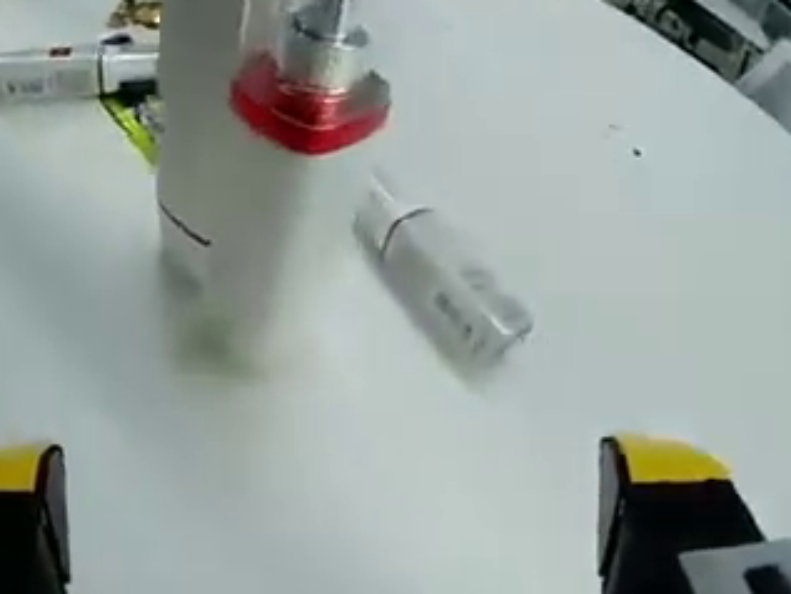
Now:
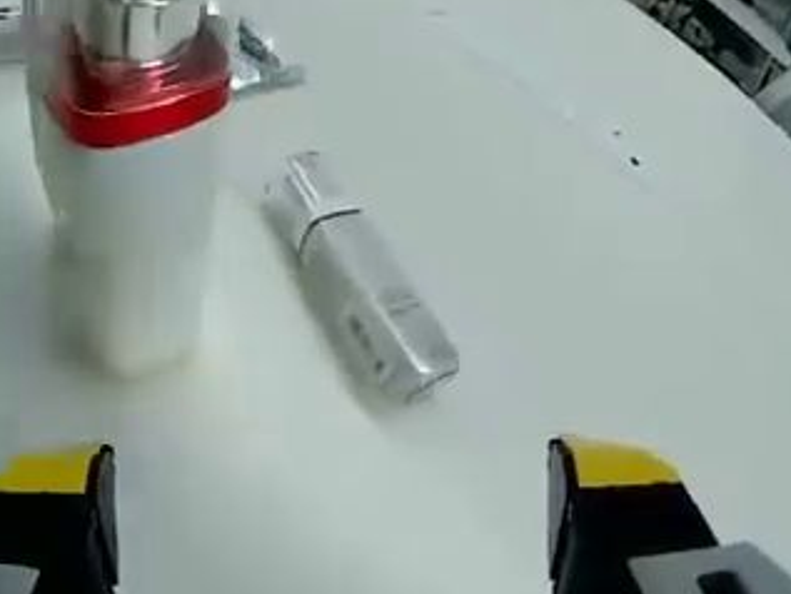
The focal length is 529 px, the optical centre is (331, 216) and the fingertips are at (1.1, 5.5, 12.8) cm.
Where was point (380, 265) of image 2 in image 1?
[456, 251]
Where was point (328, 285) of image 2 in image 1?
[413, 272]
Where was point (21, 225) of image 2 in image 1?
[119, 247]
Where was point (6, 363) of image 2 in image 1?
[120, 368]
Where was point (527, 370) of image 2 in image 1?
[576, 333]
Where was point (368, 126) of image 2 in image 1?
[412, 138]
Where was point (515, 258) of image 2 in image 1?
[551, 241]
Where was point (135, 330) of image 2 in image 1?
[282, 322]
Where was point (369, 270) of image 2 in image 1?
[448, 255]
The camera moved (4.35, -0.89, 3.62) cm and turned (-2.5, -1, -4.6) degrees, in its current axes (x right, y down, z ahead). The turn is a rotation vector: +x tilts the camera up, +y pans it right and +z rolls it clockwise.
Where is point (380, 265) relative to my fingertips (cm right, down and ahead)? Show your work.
Same point in image 1: (456, 251)
Lens distortion: small
Without the rotation = (456, 251) rotated by (2.5, 1, 4.6) degrees = (463, 238)
Parallax in x = 463 - 380 = 83 px
Pixels from centre = 463 - 331 = 132 px
Depth = (focal length · move right - pixels from centre · move ahead) / parallax = (529 · 4.35 - 132 · 3.62) / 83 = (2301.15 - 477.84) / 83 = 1823.31 / 83 = 22.0 cm
Right of the camera = (x - centre x) · depth / focal length = (380 - 331) · 22.0 / 529 = 2.0 cm
Down from the camera = (y - centre y) · depth / focal length = (265 - 216) · 22.0 / 529 = 2.0 cm
Offset = (right, down, depth) - fingertips = (2.0, 2.0, 22.0) - (1.1, 5.5, 12.8) = (0.9, -3.5, 9.2) cm
Between the fingers? no
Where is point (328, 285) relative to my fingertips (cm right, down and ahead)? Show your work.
Same point in image 1: (413, 272)
Lens distortion: small
Without the rotation = (413, 272) rotated by (2.5, 1, 4.6) degrees = (418, 256)
Parallax in x = 418 - 328 = 90 px
Pixels from centre = 418 - 331 = 87 px
Depth = (focal length · move right - pixels from centre · move ahead) / parallax = (529 · 4.35 - 87 · 3.62) / 90 = (2301.15 - 314.94) / 90 = 1986.21 / 90 = 22.1 cm
Right of the camera = (x - centre x) · depth / focal length = (328 - 331) · 22.1 / 529 = -0.1 cm
Down from the camera = (y - centre y) · depth / focal length = (285 - 216) · 22.1 / 529 = 2.9 cm
Offset = (right, down, depth) - fingertips = (-0.1, 2.9, 22.1) - (1.1, 5.5, 12.8) = (-1.2, -2.6, 9.3) cm
Between the fingers? no
